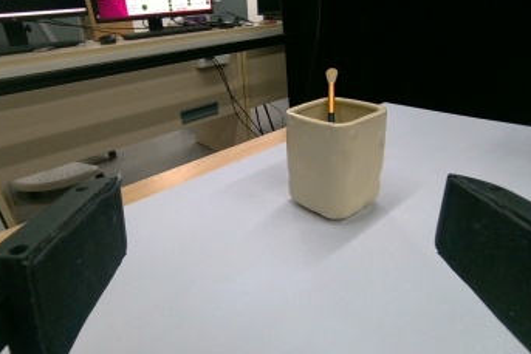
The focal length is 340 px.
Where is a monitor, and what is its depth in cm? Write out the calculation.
Pixel: (123, 2)
Edge pixels: (93, 6), (212, 6)
Apparent size = 212 - 93 = 119 px
True size: about 59.0 cm
Distance = focal length * true size / apparent size = 340 * 59.0 / 119 = 168.6 cm
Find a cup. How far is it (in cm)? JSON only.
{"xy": [335, 149], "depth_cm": 30.6}
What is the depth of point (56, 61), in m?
1.17
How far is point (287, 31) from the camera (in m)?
1.40
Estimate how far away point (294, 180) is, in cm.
36.1
